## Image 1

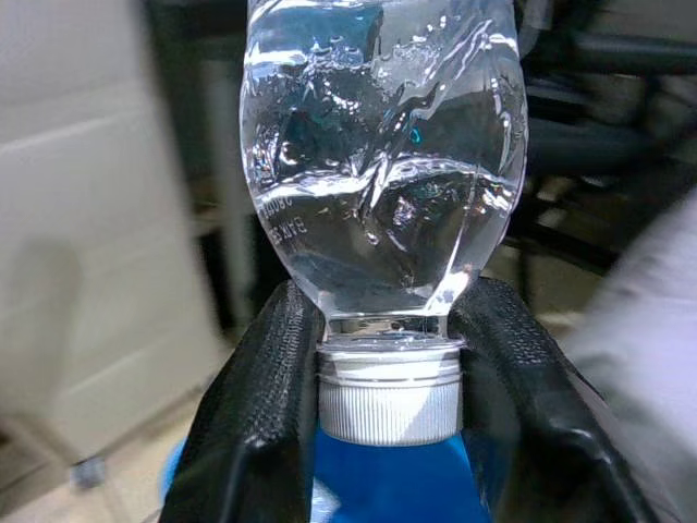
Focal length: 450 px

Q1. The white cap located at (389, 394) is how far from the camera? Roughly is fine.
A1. roughly 0.07 meters

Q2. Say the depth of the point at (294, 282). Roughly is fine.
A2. roughly 0.09 meters

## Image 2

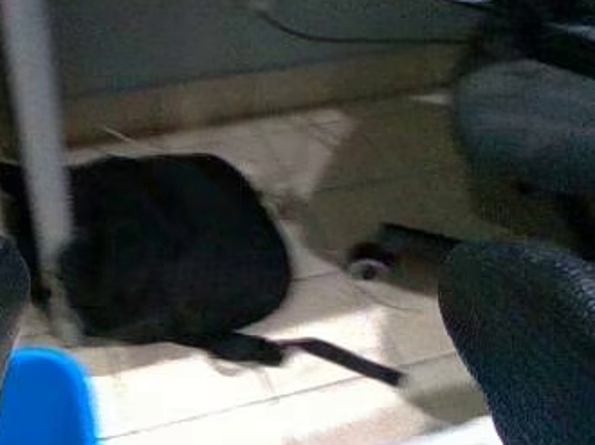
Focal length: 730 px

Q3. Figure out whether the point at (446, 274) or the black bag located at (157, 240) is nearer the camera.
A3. the point at (446, 274)

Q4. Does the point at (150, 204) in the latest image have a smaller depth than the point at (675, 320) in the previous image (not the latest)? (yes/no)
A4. no

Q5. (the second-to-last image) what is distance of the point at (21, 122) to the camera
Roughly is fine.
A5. roughly 0.39 meters

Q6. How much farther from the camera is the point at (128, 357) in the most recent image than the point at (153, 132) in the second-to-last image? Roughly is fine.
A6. 0.47 meters

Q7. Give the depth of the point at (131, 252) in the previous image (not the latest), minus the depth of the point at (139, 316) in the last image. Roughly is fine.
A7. -0.36 meters

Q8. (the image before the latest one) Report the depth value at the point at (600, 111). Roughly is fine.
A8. roughly 0.86 meters

